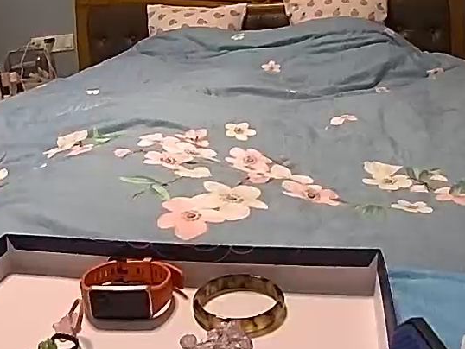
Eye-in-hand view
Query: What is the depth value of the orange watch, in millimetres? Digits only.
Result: 347
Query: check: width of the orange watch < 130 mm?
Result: yes
